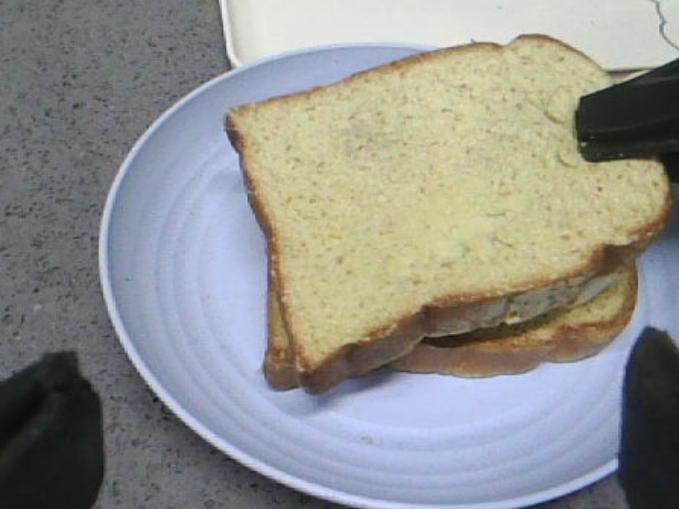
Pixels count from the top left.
- At what distance from the camera does the spot at pixel column 498, row 140 appear (meters)? Digits only.
= 0.262
- i need the depth for the spot at pixel column 158, row 315
(Unit: meters) Digits only.
= 0.264
- How do the spot at pixel column 72, row 180 and the spot at pixel column 310, row 172 compare, which is closer to the camera?
= spot at pixel column 310, row 172
- Check which of the spot at pixel column 468, row 56 and the spot at pixel column 615, row 137 is farther from the camera.
= spot at pixel column 468, row 56
